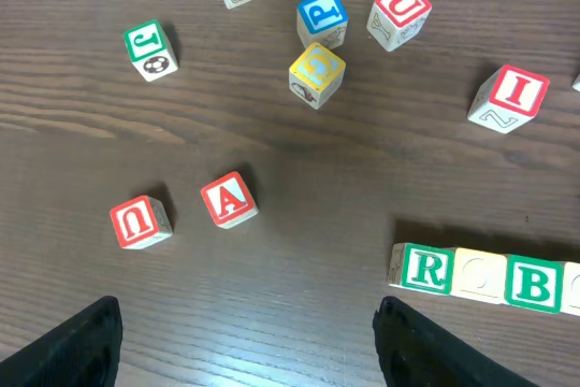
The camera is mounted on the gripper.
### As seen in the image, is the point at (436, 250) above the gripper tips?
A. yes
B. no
A. yes

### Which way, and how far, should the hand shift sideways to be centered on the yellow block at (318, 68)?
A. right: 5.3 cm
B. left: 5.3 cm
A. right: 5.3 cm

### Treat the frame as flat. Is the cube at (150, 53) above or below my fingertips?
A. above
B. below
A. above

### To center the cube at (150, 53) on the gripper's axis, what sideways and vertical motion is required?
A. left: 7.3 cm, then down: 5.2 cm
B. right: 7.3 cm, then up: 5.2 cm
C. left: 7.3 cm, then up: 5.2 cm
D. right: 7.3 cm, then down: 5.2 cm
C. left: 7.3 cm, then up: 5.2 cm

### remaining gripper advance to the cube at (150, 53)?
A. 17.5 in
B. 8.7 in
B. 8.7 in

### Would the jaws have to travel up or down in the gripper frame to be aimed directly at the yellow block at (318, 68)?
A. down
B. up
B. up

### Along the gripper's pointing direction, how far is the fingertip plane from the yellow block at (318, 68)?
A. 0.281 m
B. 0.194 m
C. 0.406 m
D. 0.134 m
B. 0.194 m

